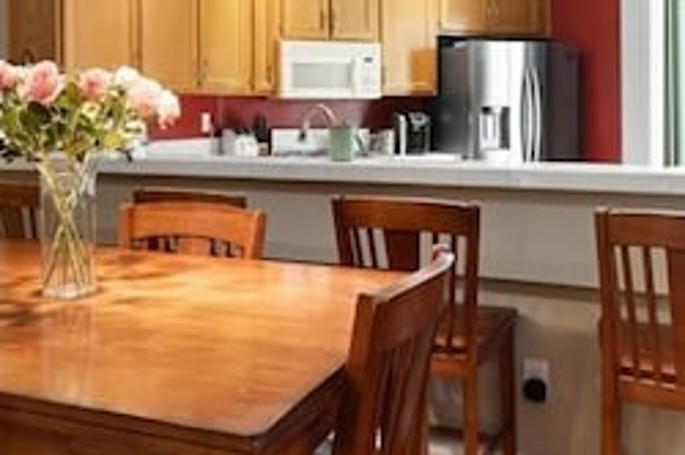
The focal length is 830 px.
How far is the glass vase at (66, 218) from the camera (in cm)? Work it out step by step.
Edge pixels: (63, 154), (68, 300)
Actual size: about 34.4 cm
Apparent size = sqrt((68 - 63)^2 + (300 - 154)^2) = 146 px
Depth = focal length * actual size / apparent size = 830 * 34.4 / 146 = 195.6 cm
